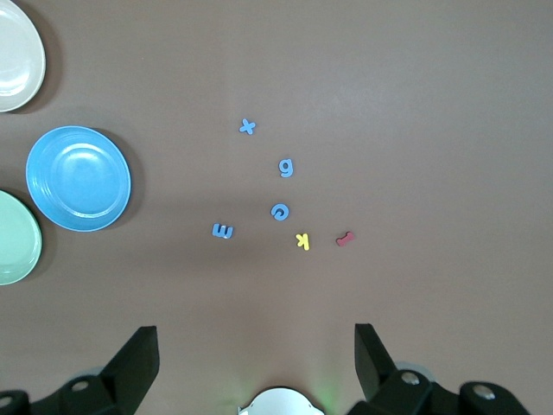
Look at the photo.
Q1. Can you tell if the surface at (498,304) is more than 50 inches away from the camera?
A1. No.

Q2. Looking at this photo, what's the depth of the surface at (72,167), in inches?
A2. Roughly 24.9 inches from the viewpoint.

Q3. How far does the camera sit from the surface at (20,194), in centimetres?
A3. Looks like 65.3 centimetres.

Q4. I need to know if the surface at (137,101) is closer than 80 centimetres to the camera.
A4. Yes.

